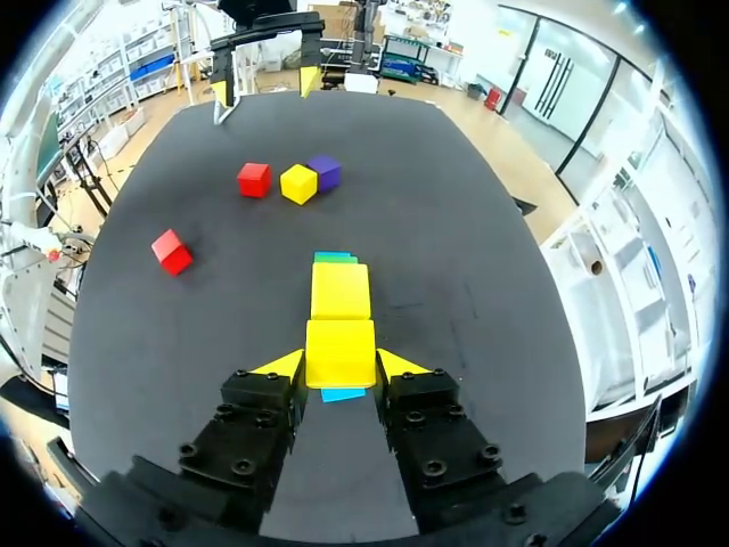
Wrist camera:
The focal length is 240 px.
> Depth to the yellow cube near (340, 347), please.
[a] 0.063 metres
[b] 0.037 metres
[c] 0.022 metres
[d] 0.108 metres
d
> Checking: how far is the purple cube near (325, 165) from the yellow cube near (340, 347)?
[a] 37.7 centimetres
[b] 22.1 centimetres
b
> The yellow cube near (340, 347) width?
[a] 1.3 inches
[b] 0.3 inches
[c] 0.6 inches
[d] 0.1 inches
a
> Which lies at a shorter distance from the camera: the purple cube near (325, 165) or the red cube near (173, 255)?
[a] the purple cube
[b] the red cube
b
